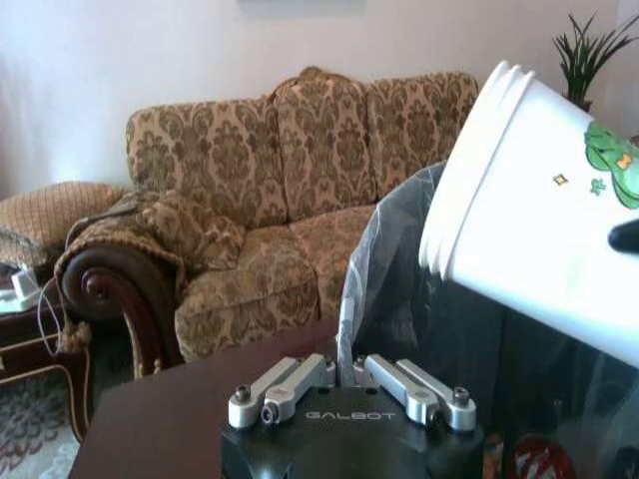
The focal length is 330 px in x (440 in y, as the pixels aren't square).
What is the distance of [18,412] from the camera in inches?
59.84

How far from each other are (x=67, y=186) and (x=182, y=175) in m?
0.556

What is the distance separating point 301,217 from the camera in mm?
1867

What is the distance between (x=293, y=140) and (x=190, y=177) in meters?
0.575

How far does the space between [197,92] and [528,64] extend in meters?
2.438

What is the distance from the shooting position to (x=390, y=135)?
77.75 inches

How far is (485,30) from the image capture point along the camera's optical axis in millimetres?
2389

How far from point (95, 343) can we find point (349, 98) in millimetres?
1550

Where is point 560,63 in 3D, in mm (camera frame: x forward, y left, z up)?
(2473, -1826, 1028)

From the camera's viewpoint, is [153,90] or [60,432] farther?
[153,90]

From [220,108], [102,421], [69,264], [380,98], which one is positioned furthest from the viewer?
[380,98]

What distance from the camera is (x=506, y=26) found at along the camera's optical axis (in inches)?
95.76

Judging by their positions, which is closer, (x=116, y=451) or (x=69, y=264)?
(x=116, y=451)

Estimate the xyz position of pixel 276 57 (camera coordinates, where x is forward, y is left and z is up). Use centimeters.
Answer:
(202.2, 29.2, 86.5)

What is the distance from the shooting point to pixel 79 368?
1261 millimetres

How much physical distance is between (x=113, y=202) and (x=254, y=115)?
2.531ft

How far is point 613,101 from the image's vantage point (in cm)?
281.1

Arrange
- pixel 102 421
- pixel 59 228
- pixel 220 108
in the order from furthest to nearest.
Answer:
pixel 220 108
pixel 59 228
pixel 102 421

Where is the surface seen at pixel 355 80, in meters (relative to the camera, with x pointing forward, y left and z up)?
(2.188, -0.223, 0.819)

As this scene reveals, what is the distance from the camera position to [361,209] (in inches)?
74.63

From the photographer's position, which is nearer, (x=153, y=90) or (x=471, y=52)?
(x=153, y=90)

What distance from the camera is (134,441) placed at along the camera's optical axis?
650 millimetres

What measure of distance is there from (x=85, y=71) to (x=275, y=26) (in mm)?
1066
